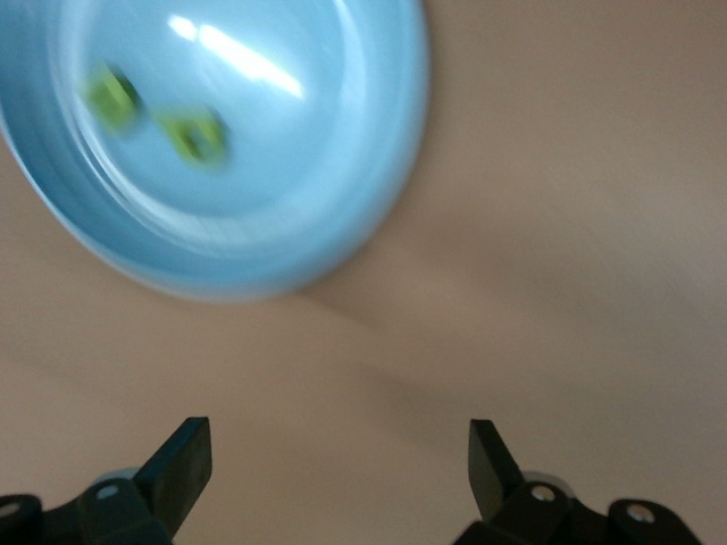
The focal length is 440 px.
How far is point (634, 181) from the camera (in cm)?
20.1
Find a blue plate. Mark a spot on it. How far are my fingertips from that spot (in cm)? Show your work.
Where the fingertips would meet: pixel (339, 443), depth ≈ 16.4 cm
Blue plate: pixel (314, 84), depth ≈ 20.1 cm
Forward = object depth − fingertip depth = 20.1 − 16.4 = 3.7 cm
Right of the fingertips ≈ -1.4 cm
Down from the fingertips ≈ -15.1 cm
Straight-line distance = √(forward² + right² + down²) = √(3.7² + (-1.4)² + (-15.1)²) = 15.6 cm
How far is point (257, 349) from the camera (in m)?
0.25
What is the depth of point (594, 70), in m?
0.19
